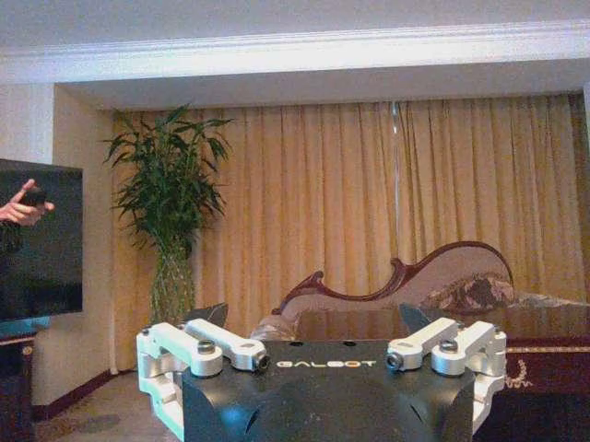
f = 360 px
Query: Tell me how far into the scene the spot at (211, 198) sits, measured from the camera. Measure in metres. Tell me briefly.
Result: The camera sees the spot at (211, 198) at a depth of 2.748 m.
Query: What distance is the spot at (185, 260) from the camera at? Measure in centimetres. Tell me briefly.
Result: The camera is separated from the spot at (185, 260) by 258.3 cm.
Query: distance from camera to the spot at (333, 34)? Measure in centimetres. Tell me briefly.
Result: The camera sees the spot at (333, 34) at a depth of 243.4 cm.
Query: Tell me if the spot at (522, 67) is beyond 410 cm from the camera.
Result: No
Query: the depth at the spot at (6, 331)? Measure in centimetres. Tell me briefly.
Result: The estimated depth of the spot at (6, 331) from the camera is 220.1 cm.
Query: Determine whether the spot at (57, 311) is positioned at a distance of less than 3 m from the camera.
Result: Yes
